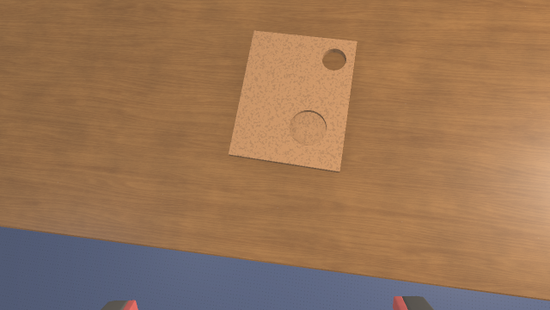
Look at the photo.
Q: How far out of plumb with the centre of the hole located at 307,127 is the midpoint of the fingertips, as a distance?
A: about 14.4cm
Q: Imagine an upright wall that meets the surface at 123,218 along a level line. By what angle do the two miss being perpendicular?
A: about 0°
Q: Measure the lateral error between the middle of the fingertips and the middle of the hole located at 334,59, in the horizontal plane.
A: about 24.7cm
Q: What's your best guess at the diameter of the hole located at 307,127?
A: about 4.9cm
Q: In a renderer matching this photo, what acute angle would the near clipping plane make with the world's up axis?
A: about 77°
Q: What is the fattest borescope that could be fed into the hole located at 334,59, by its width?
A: about 3.3cm
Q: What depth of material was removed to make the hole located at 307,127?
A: about 0.7cm
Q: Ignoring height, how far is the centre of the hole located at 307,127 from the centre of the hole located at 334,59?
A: about 10.4cm
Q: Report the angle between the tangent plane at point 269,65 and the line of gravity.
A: about 90°
